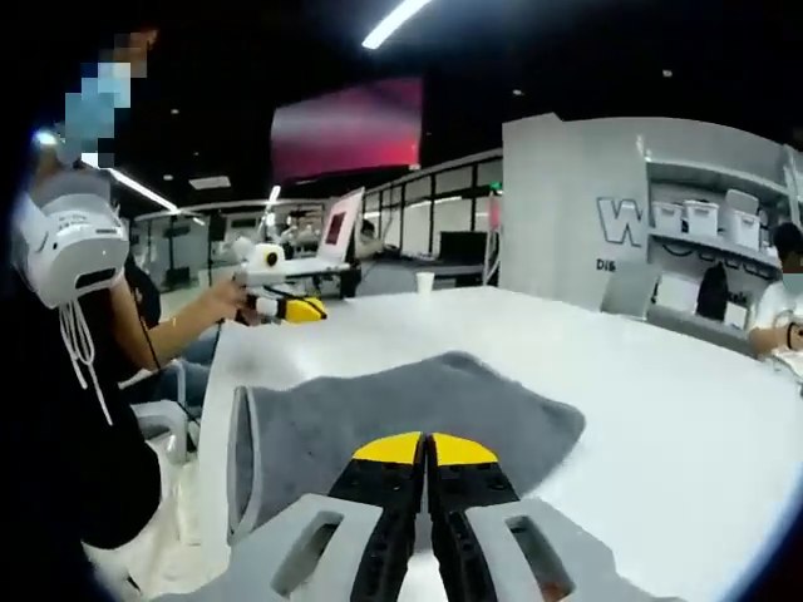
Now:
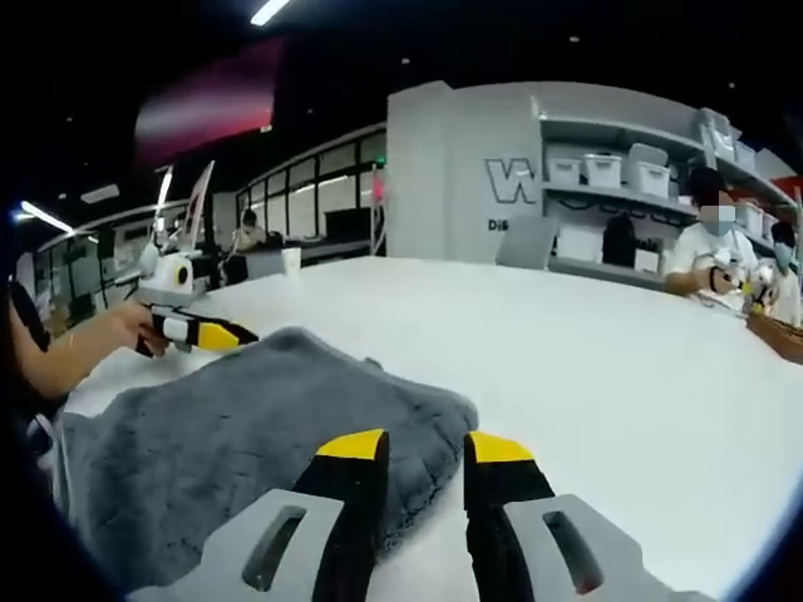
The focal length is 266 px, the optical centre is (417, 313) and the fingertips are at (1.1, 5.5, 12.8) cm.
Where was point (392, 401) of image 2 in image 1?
[535, 414]
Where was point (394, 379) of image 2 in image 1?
[541, 398]
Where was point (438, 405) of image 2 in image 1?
[569, 421]
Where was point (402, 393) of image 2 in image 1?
[545, 408]
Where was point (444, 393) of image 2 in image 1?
[576, 412]
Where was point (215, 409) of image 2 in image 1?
[396, 399]
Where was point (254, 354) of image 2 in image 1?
[432, 366]
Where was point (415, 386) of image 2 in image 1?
[556, 404]
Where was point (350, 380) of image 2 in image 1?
[508, 395]
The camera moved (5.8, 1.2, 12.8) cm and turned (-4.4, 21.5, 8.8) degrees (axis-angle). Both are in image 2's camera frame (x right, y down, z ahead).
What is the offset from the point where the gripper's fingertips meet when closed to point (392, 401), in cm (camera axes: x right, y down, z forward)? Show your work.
In image 1: (535, 414)
Lens distortion: too large to triangulate
Depth by eye ≈ 17.5 cm
Right of the camera ≈ -1.7 cm
Down from the camera ≈ 6.1 cm
Offset = (right, down, depth) - fingertips = (-1.7, 6.1, 17.5) - (1.1, 5.5, 12.8) = (-2.8, 0.6, 4.7) cm
Is that point where the fingertips would close? no
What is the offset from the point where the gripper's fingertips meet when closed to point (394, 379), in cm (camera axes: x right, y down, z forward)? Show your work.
In image 1: (541, 398)
Lens distortion: too large to triangulate
Depth by eye ≈ 20.0 cm
Right of the camera ≈ -1.8 cm
Down from the camera ≈ 5.1 cm
Offset = (right, down, depth) - fingertips = (-1.8, 5.1, 20.0) - (1.1, 5.5, 12.8) = (-2.9, -0.4, 7.2) cm
Is that point where the fingertips would close? no
